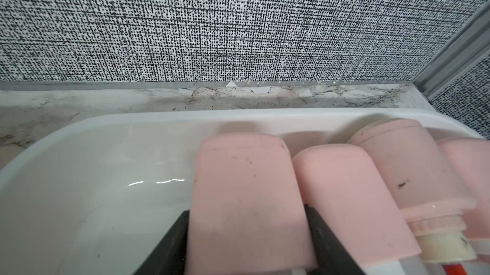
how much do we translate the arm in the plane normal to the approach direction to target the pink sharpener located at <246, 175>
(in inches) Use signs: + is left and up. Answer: [0.0, 1.1]
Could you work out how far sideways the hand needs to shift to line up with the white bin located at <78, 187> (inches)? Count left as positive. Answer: 4.7
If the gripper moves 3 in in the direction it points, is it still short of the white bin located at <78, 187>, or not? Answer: No
